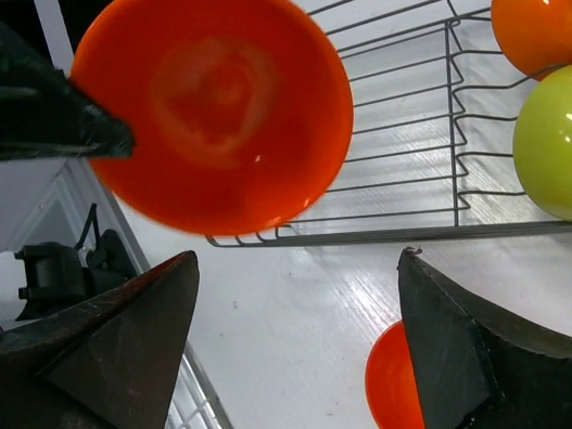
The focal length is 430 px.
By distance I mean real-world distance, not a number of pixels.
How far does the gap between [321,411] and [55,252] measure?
35.3 cm

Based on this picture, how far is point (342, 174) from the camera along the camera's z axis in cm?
46.1

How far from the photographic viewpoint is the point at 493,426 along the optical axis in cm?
6.9

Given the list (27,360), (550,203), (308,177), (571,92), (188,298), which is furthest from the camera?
(550,203)

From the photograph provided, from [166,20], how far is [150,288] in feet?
0.330

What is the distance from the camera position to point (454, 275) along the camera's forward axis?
1.241ft

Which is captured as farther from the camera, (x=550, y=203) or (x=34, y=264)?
(x=34, y=264)

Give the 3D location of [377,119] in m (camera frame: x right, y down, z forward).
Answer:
(0.098, -0.102, 0.450)

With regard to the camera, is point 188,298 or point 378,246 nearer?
point 188,298

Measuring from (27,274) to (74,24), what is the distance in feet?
1.190

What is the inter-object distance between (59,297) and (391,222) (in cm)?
37.9

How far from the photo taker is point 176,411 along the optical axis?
1.723 feet

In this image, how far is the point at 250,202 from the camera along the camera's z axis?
19.9cm

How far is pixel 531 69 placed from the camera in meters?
0.312

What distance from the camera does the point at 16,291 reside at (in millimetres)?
468

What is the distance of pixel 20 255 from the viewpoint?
49.1 centimetres

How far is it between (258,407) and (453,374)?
421 millimetres

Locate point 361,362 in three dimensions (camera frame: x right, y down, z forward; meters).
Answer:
(0.074, 0.144, 0.411)

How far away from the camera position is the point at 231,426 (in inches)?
18.92

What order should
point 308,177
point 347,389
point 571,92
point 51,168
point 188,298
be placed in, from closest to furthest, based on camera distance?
point 188,298, point 308,177, point 571,92, point 347,389, point 51,168

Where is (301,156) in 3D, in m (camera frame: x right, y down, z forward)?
(0.007, -0.026, 0.193)

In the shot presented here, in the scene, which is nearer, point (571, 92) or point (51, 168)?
point (571, 92)

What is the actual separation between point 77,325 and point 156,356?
0.033 m
